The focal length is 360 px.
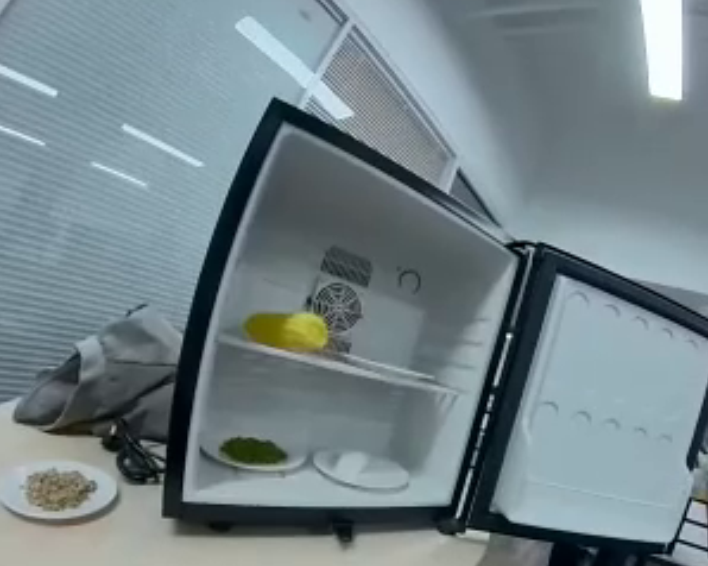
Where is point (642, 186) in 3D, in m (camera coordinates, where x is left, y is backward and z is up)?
(-2.192, -2.356, 0.951)

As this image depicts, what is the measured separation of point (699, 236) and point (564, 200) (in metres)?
1.18

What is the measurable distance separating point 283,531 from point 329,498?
73 mm

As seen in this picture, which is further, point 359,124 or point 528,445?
point 359,124

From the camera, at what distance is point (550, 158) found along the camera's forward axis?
10.026 ft

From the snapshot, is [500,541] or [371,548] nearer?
[371,548]

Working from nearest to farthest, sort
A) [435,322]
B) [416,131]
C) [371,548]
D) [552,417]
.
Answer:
[371,548] → [552,417] → [435,322] → [416,131]

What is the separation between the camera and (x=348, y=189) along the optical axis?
508 mm

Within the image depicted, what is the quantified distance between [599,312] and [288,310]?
19.81 inches

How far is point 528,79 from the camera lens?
2.83 meters

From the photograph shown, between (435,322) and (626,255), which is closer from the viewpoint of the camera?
(435,322)

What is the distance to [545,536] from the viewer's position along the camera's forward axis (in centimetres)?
37.7

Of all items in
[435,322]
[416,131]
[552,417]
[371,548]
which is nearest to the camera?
[371,548]

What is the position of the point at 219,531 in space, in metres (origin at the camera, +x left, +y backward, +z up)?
(0.183, -0.379, -0.278)

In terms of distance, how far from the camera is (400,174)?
0.47 meters

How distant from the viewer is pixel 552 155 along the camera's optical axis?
9.991 ft

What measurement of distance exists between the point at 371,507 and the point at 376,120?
1957 mm

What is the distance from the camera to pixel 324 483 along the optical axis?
1.499 ft

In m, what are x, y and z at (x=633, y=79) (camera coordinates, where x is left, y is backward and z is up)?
(-1.986, -2.287, 1.815)

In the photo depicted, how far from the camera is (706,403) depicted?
1.276ft

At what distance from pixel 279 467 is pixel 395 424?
0.27 m

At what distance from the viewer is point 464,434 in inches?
19.29

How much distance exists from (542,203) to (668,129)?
1.27 metres
